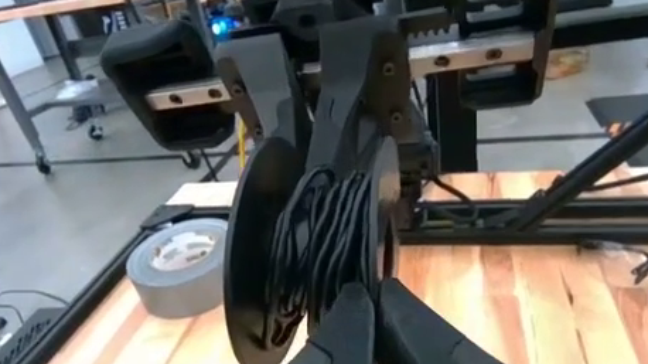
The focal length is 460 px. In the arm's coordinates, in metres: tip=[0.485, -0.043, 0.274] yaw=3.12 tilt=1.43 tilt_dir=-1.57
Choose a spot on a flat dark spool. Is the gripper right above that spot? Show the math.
Flat dark spool: pixel (287, 268)
Where the gripper would land: (375, 302)
Gap right in the picture ≈ -0.021 m
Gap up in the picture ≈ 0.010 m
Picture right, in the arm's axes = (cos(yaw), sin(yaw)) = (cos(3.12), sin(3.12)) = (-1.000, 0.022)
Picture up, in the arm's axes = (-sin(yaw), cos(yaw)) = (-0.022, -1.000)
Move = gap right * picture right + gap up * picture up = -0.021 * (-1.000, 0.022) + 0.010 * (-0.022, -1.000) = (0.021, -0.010) m
New position = tip + move = (0.485, -0.043) + (0.021, -0.010) = (0.506, -0.053) m
Length of the move = sqrt(0.021^2 + (-0.010)^2) = 0.023 m
Lined up (within 0.02 m)? 0.023 >= 0.02, so no
